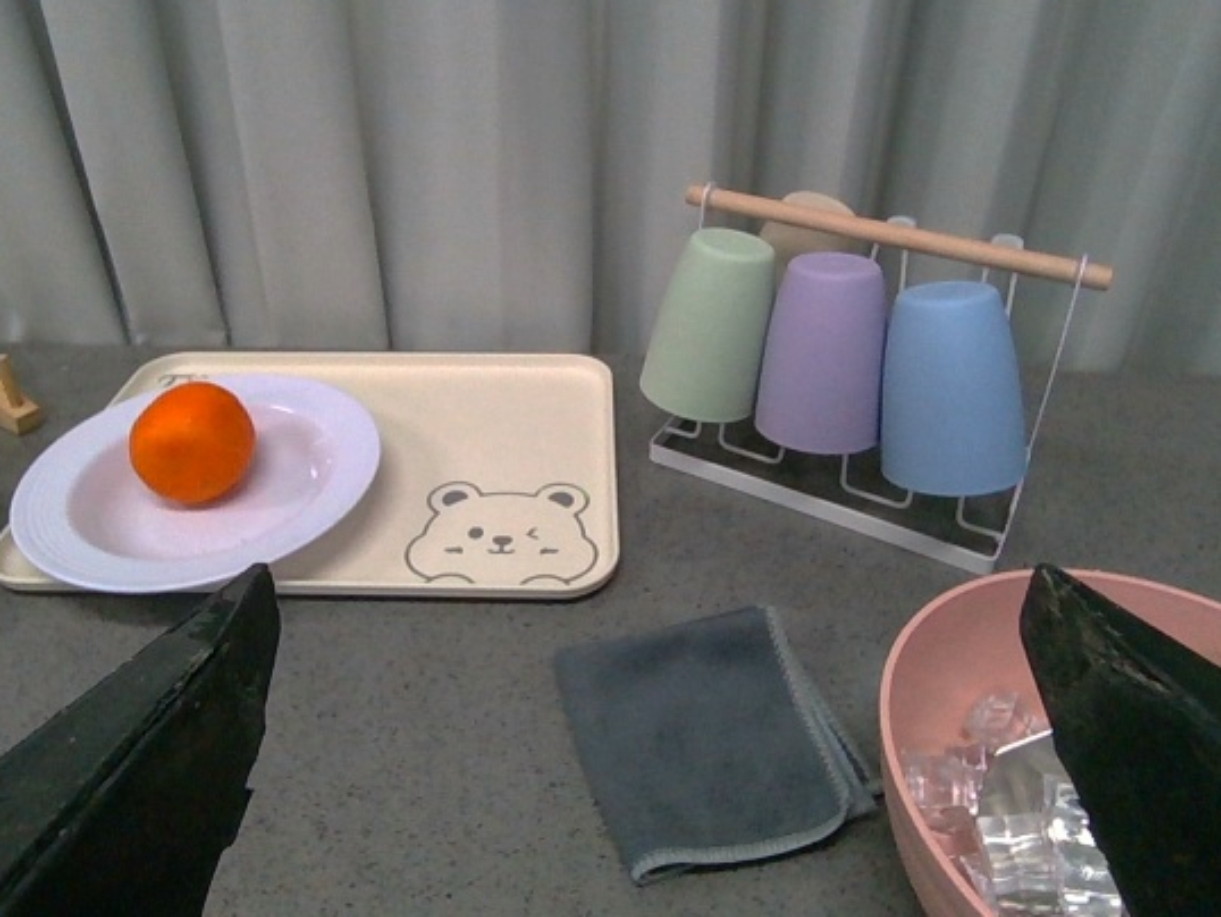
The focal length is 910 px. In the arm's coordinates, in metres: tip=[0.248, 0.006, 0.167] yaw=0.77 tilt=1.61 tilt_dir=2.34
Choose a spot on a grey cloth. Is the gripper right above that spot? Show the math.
Grey cloth: pixel (716, 736)
Where the gripper would land: below the picture
Offset right in the picture ≈ 0.057 m
Offset up in the picture ≈ 0.223 m
Picture right, in the arm's axes = (cos(yaw), sin(yaw)) = (cos(0.77), sin(0.77)) = (0.718, 0.696)
Picture up, in the arm's axes = (-sin(yaw), cos(yaw)) = (-0.696, 0.718)
Move = offset right × picture right + offset up × picture up = 0.057 × (0.718, 0.696) + 0.223 × (-0.696, 0.718) = (-0.114, 0.200) m
Target = tip + move = (0.248, 0.006) + (-0.114, 0.200) = (0.134, 0.206) m
Distance to move = √((-0.114)² + 0.200²) = 0.230 m
Lined up (within 0.02 m)? 0.230 ≥ 0.02, so no
